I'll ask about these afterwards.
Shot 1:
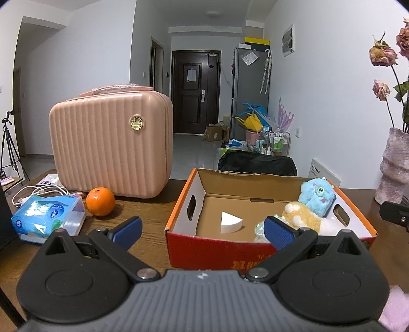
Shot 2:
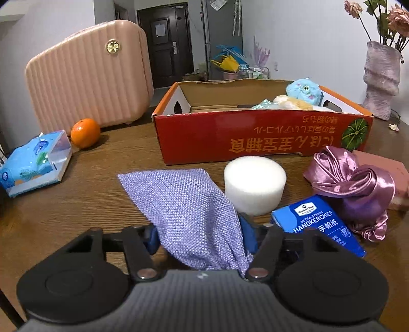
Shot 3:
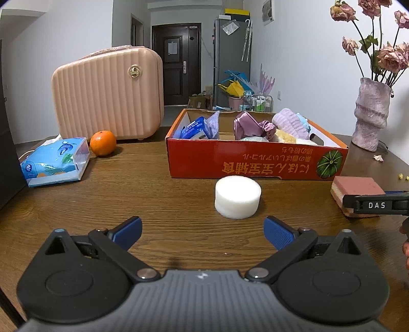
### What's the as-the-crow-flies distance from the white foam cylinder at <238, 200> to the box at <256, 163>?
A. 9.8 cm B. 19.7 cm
A

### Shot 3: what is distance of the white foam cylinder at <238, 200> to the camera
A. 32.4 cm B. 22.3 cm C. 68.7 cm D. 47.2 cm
B

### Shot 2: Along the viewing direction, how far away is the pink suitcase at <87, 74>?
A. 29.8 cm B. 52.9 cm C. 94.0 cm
A

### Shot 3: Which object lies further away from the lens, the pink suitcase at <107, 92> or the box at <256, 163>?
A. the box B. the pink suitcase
B

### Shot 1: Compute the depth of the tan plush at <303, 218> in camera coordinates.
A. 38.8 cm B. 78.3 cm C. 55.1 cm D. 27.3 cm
D

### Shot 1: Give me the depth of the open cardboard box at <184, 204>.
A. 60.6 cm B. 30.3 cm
B

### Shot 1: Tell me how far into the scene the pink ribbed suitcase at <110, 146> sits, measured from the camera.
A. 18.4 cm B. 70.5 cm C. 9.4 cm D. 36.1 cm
D

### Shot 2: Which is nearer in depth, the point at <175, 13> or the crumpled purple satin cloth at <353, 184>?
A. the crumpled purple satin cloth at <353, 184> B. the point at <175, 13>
A

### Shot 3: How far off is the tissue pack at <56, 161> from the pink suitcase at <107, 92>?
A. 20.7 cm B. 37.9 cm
A

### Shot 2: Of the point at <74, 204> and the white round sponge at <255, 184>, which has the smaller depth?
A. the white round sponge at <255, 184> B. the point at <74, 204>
A

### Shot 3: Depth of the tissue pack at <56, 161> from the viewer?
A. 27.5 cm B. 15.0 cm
A

